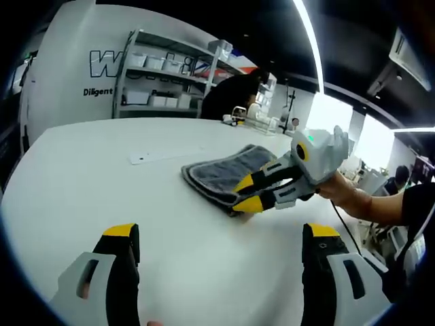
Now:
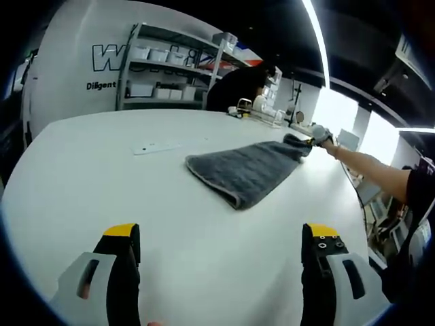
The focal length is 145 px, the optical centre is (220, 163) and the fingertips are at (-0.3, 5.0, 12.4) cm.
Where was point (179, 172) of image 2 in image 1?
[175, 182]
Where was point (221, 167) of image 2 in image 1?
[216, 176]
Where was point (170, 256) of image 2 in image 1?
[168, 262]
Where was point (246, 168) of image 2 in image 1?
[241, 176]
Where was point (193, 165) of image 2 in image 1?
[189, 175]
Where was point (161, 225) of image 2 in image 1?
[159, 233]
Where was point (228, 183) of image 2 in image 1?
[223, 192]
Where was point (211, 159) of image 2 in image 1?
[207, 168]
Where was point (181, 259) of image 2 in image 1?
[180, 265]
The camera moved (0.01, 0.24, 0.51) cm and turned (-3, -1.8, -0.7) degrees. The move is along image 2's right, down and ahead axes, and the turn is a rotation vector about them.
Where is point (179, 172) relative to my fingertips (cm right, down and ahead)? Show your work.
Same point in image 1: (175, 182)
Lens distortion: small
Corrected for the turn = (175, 182) rotated by (3, 1.8, 0.7) degrees = (180, 174)
Shift in y = 174 - 172 = 2 px, too small to triangulate
Depth by eye ≈ 28.5 cm
Right of the camera = (x - centre x) × depth / focal length = (179 - 220) × 28.5 / 145 = -8.1 cm
Down from the camera = (y - centre y) × depth / focal length = (172 - 163) × 28.5 / 145 = 1.8 cm
Offset = (right, down, depth) - fingertips = (-8.1, 1.8, 28.5) - (-0.3, 5.0, 12.4) = (-7.8, -3.2, 16.1) cm
Between the fingers? no
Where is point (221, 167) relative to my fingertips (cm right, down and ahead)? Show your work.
Same point in image 1: (216, 176)
Lens distortion: small
Corrected for the turn = (216, 176) rotated by (3, 1.8, 0.7) degrees = (220, 168)
Shift in x = 220 - 221 = -1 px, too small to triangulate
Depth by eye ≈ 33.0 cm
Right of the camera = (x - centre x) × depth / focal length = (221 - 220) × 33.0 / 145 = 0.2 cm
Down from the camera = (y - centre y) × depth / focal length = (167 - 163) × 33.0 / 145 = 0.9 cm
Offset = (right, down, depth) - fingertips = (0.2, 0.9, 33.0) - (-0.3, 5.0, 12.4) = (0.5, -4.1, 20.6) cm
Between the fingers? no
